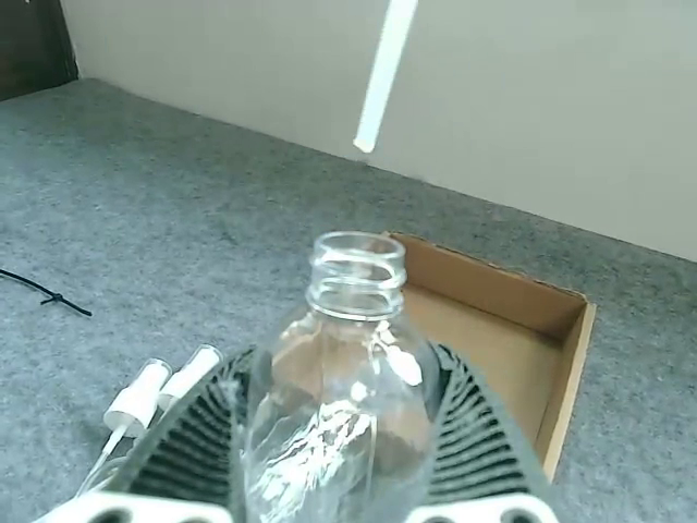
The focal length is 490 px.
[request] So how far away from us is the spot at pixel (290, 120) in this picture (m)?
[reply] ~0.564 m
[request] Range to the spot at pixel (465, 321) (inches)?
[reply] ~14.0 in
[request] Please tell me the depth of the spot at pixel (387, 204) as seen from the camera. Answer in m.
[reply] ~0.481 m
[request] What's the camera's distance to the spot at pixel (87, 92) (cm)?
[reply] ~65.8 cm
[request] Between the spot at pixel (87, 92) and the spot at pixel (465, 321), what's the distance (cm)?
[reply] ~59.9 cm
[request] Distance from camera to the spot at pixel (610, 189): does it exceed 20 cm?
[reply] yep
